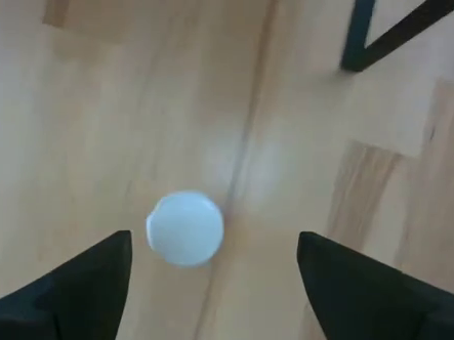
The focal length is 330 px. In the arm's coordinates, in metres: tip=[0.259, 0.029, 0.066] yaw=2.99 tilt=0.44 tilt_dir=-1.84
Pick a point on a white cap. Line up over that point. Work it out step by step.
White cap: pixel (183, 227)
Where the gripper would land: (216, 244)
Error right in the picture ≈ -0.011 m
Error up in the picture ≈ 0.005 m
Picture right, in the arm's axes = (cos(yaw), sin(yaw)) = (cos(2.99), sin(2.99)) = (-0.989, 0.151)
Picture up, in the arm's axes = (-sin(yaw), cos(yaw)) = (-0.151, -0.989)
Move = error right * picture right + error up * picture up = -0.011 * (-0.989, 0.151) + 0.005 * (-0.151, -0.989) = (0.010, -0.007) m
Goal = tip + move = (0.259, 0.029) + (0.010, -0.007) = (0.269, 0.022) m
Length of the move = sqrt(0.010^2 + (-0.007)^2) = 0.012 m
Lined up before moving (within 0.02 m)? 0.012 < 0.02, so yes
